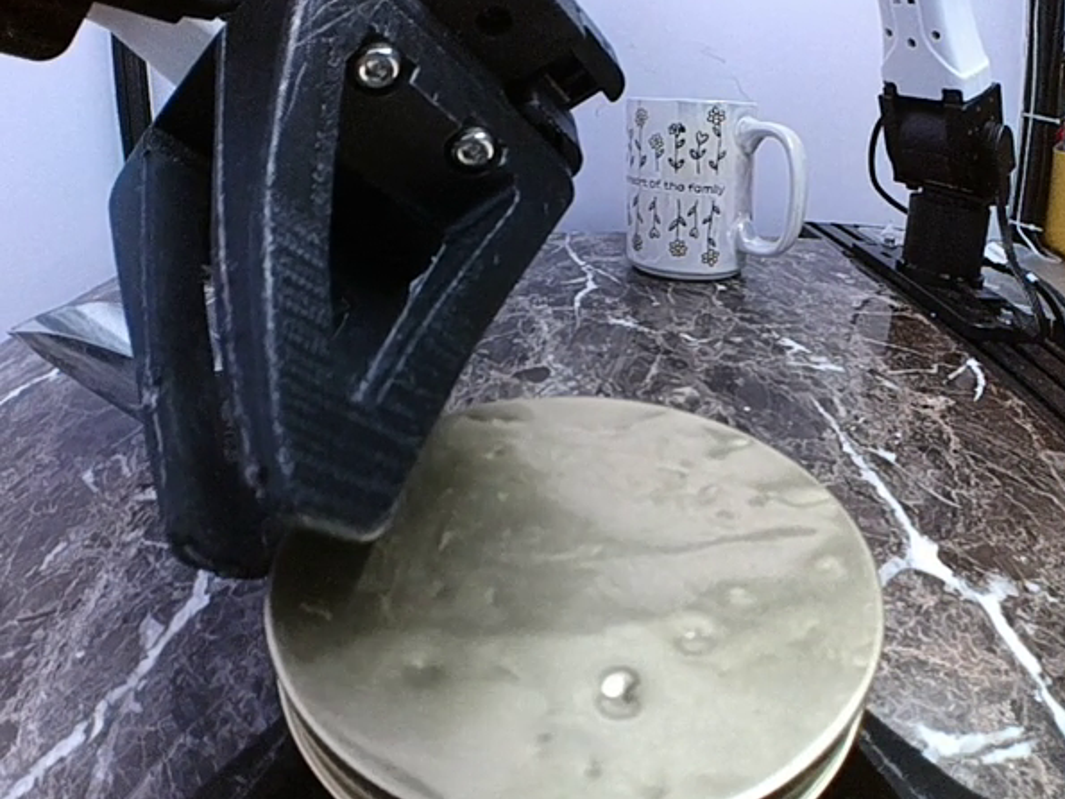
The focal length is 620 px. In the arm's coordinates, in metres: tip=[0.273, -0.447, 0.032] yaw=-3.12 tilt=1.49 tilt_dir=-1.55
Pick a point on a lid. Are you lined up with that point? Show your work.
Lid: at (611, 620)
Spot straight below the gripper: (572, 733)
Gap right in the image: about 0.005 m
Gap up in the image: about -0.007 m, ignoring height (the point only appears above the landing spot because of the viewpoint)
Image right, in the arm's axes = (cos(yaw), sin(yaw)) = (cos(-3.12), sin(-3.12)) = (-1.000, -0.022)
Image up, in the arm's axes = (-sin(yaw), cos(yaw)) = (0.022, -1.000)
Move = gap right * image right + gap up * image up = 0.005 * (-1.000, -0.022) + (-0.007) * (0.022, -1.000) = (-0.005, 0.007) m
Target = tip + move = (0.273, -0.447) + (-0.005, 0.007) = (0.268, -0.440) m
Length of the move = sqrt((-0.005)^2 + 0.007^2) = 0.009 m
Lined up (within 0.02 m)? 0.009 < 0.02, so yes
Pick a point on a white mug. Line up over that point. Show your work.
White mug: at (690, 146)
Spot straight below the gripper: (572, 733)
Gap right in the image: about 0.081 m
Gap up in the image: about 0.324 m
Image right, in the arm's axes = (cos(yaw), sin(yaw)) = (cos(-3.12), sin(-3.12)) = (-1.000, -0.022)
Image up, in the arm's axes = (-sin(yaw), cos(yaw)) = (0.022, -1.000)
Move = gap right * image right + gap up * image up = 0.081 * (-1.000, -0.022) + 0.324 * (0.022, -1.000) = (-0.074, -0.326) m
Target = tip + move = (0.273, -0.447) + (-0.074, -0.326) = (0.199, -0.773) m
Length of the move = sqrt((-0.074)^2 + (-0.326)^2) = 0.334 m
Already lined up (within 0.02 m)? 0.334 >= 0.02, so no
